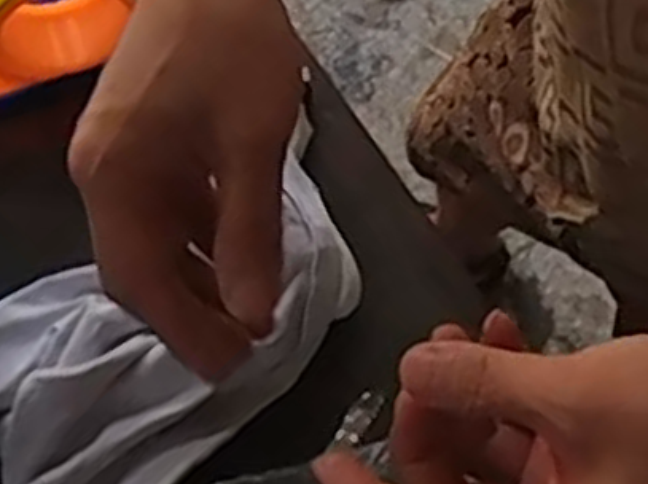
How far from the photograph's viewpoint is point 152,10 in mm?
338

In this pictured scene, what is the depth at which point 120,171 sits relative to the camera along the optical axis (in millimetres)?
331

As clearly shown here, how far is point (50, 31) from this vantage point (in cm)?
60.5

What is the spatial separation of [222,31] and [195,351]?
0.11 metres

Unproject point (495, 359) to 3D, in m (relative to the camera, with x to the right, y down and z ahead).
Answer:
(0.052, 0.035, 0.322)

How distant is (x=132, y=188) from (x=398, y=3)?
4.086ft

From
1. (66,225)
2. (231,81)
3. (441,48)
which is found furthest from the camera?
(441,48)

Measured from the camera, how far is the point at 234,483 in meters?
0.52

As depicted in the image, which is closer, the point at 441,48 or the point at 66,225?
the point at 66,225

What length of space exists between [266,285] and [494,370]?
0.08 meters

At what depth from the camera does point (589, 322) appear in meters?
1.36

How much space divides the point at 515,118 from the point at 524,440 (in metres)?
0.38

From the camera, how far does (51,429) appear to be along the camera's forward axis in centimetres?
50.4

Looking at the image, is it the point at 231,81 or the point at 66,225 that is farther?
the point at 66,225

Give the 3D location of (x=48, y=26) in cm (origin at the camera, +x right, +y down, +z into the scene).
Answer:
(-15.6, -12.2, 60.5)

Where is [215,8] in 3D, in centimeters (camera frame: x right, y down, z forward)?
(-3.3, -7.2, 32.9)

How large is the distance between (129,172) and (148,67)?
0.03 metres

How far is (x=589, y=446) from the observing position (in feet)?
0.99

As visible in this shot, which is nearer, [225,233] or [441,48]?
[225,233]

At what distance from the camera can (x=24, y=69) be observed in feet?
1.98

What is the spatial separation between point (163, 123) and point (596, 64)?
161 millimetres

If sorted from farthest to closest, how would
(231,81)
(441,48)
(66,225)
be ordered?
(441,48), (66,225), (231,81)

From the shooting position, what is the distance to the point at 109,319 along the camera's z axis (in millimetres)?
512
